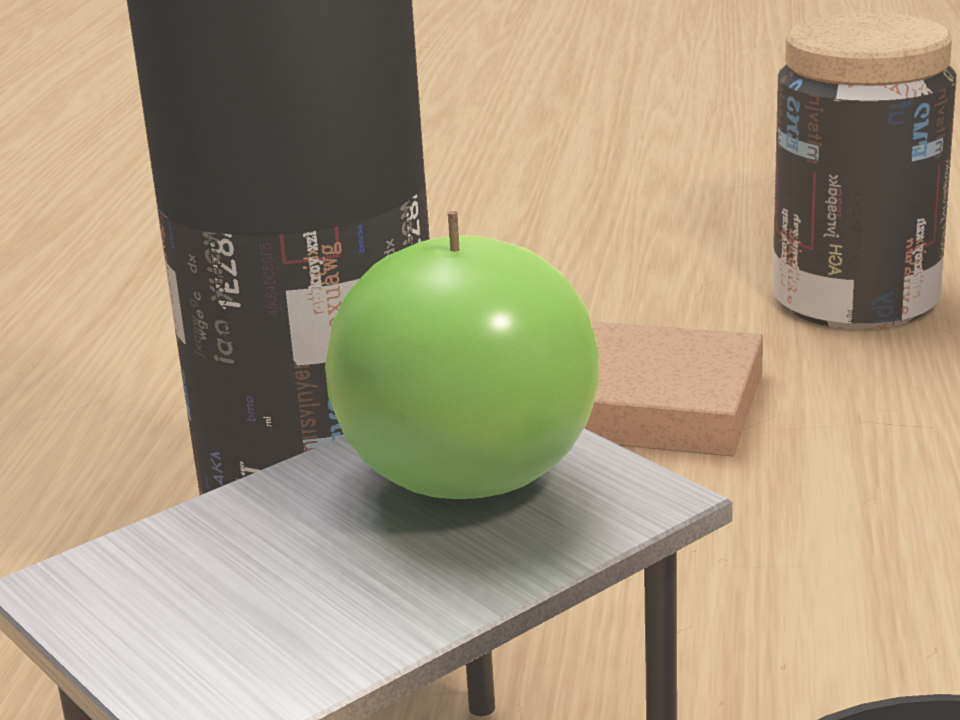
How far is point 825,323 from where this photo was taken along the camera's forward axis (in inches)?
30.83

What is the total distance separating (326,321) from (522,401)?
0.420ft

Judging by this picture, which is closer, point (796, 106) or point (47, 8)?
point (796, 106)

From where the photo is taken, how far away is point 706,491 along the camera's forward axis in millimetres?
437

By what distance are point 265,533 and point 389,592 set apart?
0.045 meters

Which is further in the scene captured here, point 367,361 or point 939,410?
point 939,410

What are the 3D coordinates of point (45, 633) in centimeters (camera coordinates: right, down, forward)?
(-10.4, 6.5, 39.4)

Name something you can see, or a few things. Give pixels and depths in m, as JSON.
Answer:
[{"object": "jar", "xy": [862, 169], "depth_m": 0.741}]

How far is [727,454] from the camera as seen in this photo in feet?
2.223

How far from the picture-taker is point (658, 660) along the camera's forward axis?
0.447m

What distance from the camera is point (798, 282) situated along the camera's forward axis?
78.2cm

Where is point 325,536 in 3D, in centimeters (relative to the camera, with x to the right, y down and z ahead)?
(-4.0, 4.6, 42.7)

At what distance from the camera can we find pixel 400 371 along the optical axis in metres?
0.404

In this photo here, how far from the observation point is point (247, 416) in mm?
533

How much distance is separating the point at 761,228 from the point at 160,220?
45.6cm

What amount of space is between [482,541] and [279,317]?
12.8cm

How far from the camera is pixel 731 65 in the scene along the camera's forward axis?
3.922 feet

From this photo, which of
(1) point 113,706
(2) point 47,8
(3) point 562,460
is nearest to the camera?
(1) point 113,706
